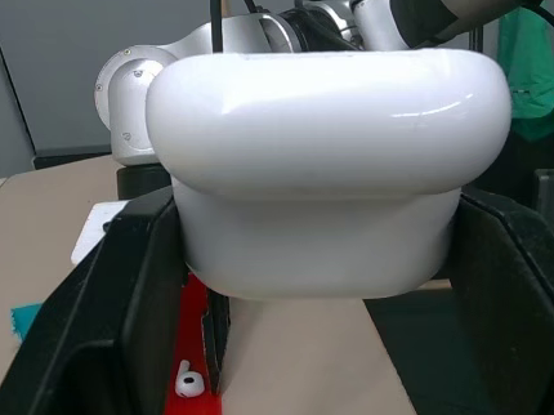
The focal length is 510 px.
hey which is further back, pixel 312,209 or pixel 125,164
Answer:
Pixel 125,164, I'd say.
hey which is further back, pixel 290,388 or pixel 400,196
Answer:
Pixel 290,388, I'd say.
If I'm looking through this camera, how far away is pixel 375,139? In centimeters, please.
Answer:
It's about 6.9 centimeters away.
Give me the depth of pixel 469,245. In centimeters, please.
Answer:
8.7 centimeters, roughly.
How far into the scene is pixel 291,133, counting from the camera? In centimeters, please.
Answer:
6.8 centimeters from the camera.
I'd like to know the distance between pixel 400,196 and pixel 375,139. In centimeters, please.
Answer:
1.3 centimeters
